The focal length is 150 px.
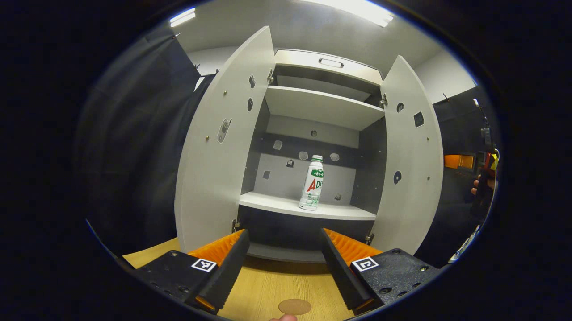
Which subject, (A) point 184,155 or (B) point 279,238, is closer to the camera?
(A) point 184,155

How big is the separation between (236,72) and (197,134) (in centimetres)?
16.1

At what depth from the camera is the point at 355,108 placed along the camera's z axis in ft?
1.561

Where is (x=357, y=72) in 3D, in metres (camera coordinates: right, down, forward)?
(0.304, -0.430, 0.422)

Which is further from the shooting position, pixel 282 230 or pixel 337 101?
pixel 282 230

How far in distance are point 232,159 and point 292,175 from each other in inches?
16.16

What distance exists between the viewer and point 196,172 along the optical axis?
0.184 m

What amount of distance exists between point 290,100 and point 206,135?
433mm

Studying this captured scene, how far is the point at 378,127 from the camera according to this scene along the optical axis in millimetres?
495

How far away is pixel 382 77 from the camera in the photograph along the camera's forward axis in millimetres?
391

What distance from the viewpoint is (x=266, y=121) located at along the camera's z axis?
0.652 meters

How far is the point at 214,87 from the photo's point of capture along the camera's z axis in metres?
0.173

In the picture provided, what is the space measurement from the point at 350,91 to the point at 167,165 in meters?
1.111

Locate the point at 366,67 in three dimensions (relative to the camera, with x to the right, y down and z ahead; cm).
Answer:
(35.5, -47.2, 41.0)

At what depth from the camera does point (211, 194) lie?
9.22 inches

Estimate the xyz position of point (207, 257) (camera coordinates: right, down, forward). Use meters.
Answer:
(-0.060, 0.084, 0.074)

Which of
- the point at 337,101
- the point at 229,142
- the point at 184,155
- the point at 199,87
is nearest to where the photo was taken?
the point at 184,155

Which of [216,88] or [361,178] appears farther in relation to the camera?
[361,178]

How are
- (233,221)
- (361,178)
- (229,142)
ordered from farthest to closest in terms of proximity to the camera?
(361,178) → (233,221) → (229,142)

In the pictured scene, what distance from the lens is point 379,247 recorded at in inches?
11.34

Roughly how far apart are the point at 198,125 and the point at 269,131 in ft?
1.801

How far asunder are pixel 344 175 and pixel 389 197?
13.16 inches

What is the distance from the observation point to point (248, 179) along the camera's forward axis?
0.530 metres
